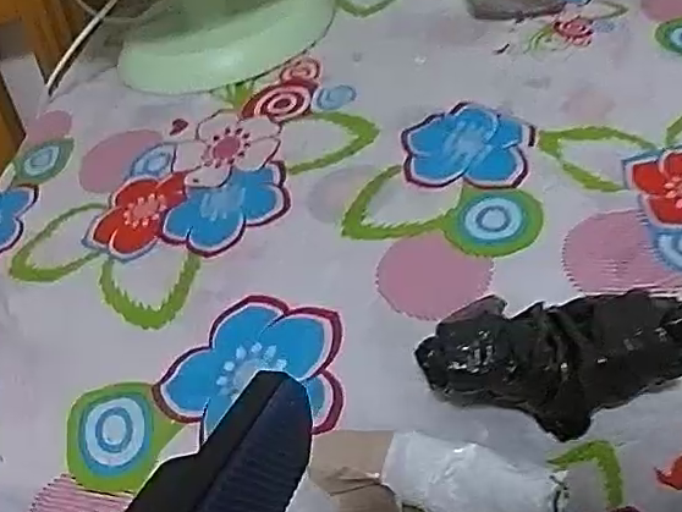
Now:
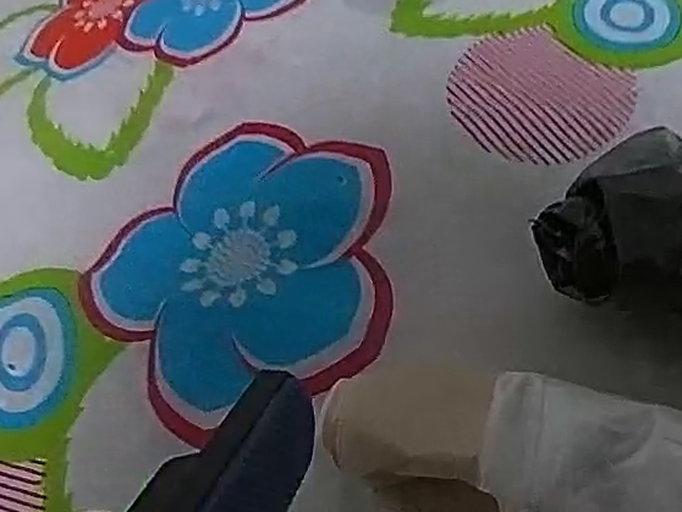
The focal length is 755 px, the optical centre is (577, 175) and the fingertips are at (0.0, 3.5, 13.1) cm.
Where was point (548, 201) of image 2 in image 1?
[423, 338]
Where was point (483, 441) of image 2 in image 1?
[384, 462]
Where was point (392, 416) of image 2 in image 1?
[340, 453]
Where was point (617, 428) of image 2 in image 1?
[454, 456]
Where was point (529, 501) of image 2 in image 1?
[409, 493]
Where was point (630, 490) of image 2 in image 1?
[462, 490]
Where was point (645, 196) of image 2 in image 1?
[462, 335]
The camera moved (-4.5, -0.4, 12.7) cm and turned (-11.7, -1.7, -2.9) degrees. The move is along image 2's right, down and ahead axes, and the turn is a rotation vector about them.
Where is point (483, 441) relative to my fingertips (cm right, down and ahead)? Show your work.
Match in image 1: (384, 462)
Lens distortion: too large to triangulate
Depth by eye ≈ 12.7 cm
Right of the camera ≈ -1.7 cm
Down from the camera ≈ 4.7 cm
Offset = (right, down, depth) − fingertips = (-1.7, 4.7, 12.7) − (0.0, 3.5, 13.1) = (-1.7, 1.2, -0.4) cm
Between the fingers? maybe
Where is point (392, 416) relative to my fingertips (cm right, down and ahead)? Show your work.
Match in image 1: (340, 453)
Lens distortion: too large to triangulate
Depth by eye ≈ 12.9 cm
Right of the camera ≈ -3.3 cm
Down from the camera ≈ 4.4 cm
Offset = (right, down, depth) − fingertips = (-3.3, 4.4, 12.9) − (0.0, 3.5, 13.1) = (-3.3, 0.9, -0.2) cm
Between the fingers? maybe
